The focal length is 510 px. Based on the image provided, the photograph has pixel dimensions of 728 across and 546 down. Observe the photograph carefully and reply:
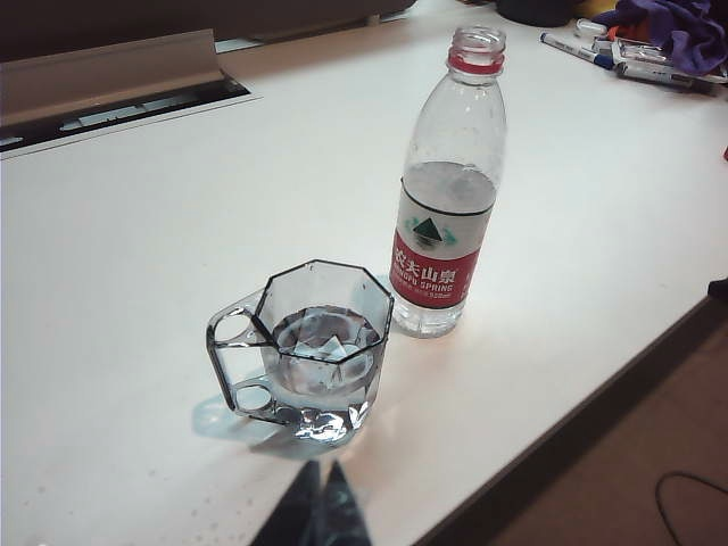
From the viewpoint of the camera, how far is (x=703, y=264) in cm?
51.7

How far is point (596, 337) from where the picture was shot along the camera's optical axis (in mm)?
434

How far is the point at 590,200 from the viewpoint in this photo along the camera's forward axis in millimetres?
583

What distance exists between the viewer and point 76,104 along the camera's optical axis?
25.19 inches

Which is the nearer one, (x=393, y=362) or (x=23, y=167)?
(x=393, y=362)

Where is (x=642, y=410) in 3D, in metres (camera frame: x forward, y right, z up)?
(1.223, 0.632, -0.320)

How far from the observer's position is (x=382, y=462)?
33.8 centimetres

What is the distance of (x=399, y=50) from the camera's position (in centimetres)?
85.4

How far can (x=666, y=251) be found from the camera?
526mm

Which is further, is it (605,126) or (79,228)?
(605,126)

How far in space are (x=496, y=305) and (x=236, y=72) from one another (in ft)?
1.728

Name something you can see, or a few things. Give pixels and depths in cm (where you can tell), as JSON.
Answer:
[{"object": "mug", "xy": [309, 347]}, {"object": "bottle", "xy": [446, 188], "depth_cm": 32.3}]

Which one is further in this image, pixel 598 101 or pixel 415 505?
pixel 598 101

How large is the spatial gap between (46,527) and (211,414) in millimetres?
108

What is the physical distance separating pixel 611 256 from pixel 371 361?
13.08 inches

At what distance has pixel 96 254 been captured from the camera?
0.455 metres

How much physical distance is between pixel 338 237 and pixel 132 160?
0.250 metres

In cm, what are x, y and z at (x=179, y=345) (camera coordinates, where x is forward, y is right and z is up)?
(39.1, -14.7, -5.4)
